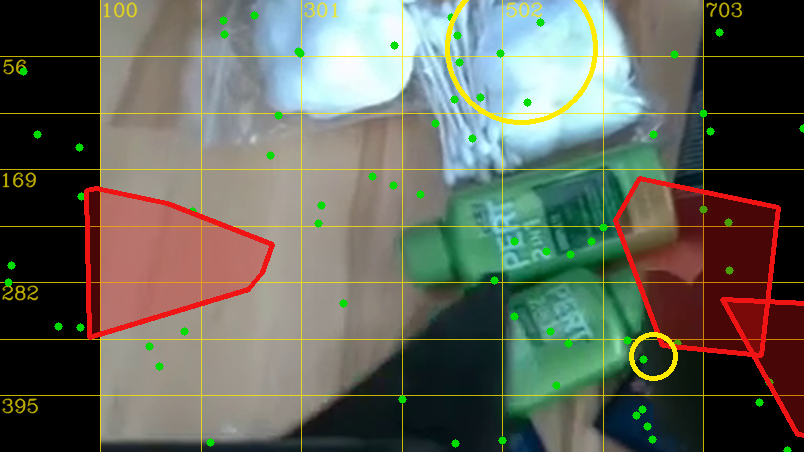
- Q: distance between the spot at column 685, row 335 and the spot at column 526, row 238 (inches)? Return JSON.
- {"answer_in": 6}
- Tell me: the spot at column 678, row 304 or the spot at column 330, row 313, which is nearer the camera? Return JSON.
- {"answer": "spot at column 678, row 304"}
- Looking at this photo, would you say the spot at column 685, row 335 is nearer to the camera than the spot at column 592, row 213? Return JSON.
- {"answer": true}
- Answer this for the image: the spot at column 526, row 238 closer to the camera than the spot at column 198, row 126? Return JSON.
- {"answer": true}
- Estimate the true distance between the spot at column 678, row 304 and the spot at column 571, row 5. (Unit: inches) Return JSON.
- {"answer_in": 8}
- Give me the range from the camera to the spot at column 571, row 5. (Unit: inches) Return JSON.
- {"answer_in": 10}
